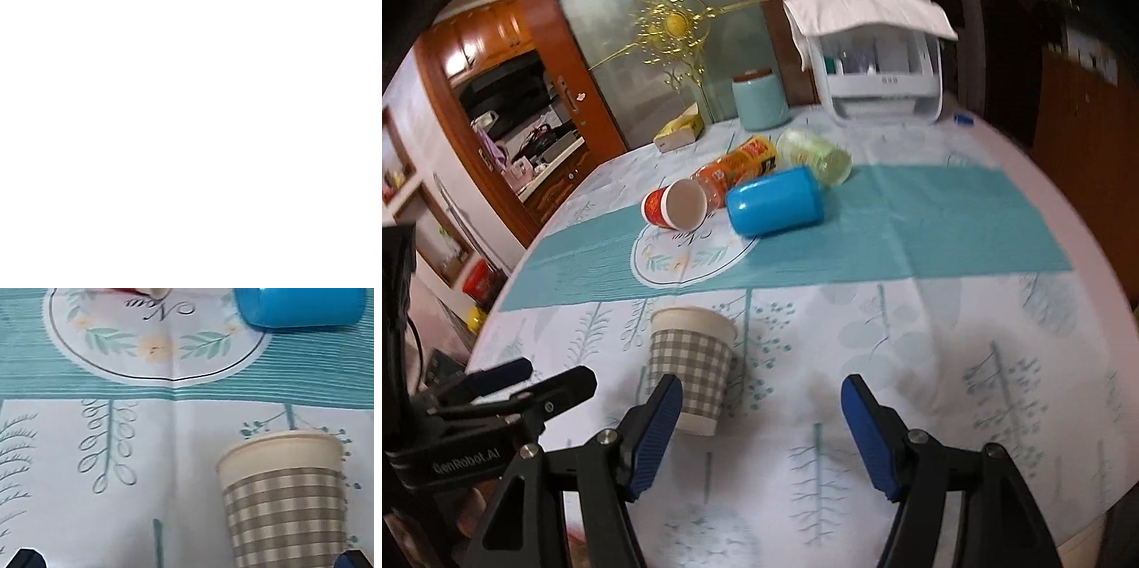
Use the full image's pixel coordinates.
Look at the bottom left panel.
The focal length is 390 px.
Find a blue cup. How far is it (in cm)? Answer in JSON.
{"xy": [298, 290], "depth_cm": 27.6}
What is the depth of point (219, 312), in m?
0.317
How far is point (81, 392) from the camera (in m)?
0.263
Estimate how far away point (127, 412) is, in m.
0.258
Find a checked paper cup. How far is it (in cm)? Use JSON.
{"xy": [283, 521], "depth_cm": 17.0}
